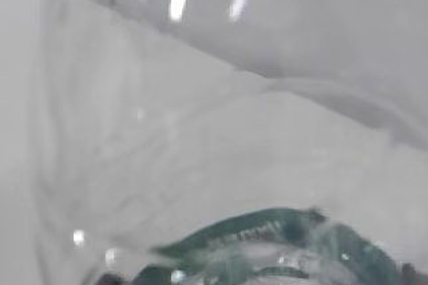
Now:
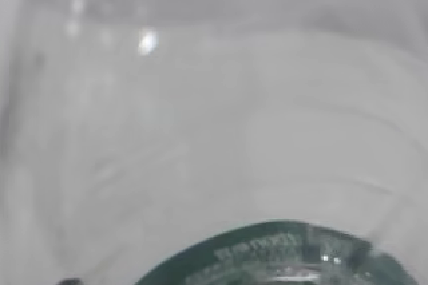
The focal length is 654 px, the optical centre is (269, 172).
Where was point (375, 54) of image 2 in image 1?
[353, 125]
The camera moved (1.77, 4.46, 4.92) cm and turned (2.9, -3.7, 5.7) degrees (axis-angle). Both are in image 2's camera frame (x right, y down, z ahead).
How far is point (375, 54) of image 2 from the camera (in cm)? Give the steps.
Match in image 1: (353, 125)
Lens distortion: small
Without the rotation = (353, 125) rotated by (-2.9, 3.7, -5.7) degrees = (393, 148)
Disparity in y = 148 - 54 = 94 px
Pixels from centre = 148 - 172 = -24 px
Depth = (focal length · move down - pixels from centre · move ahead) / disparity = (654 · 4.46 - (-24) · 4.92) / 94 = (2916.84 - (-118.08)) / 94 = 3034.92 / 94 = 32.3 cm
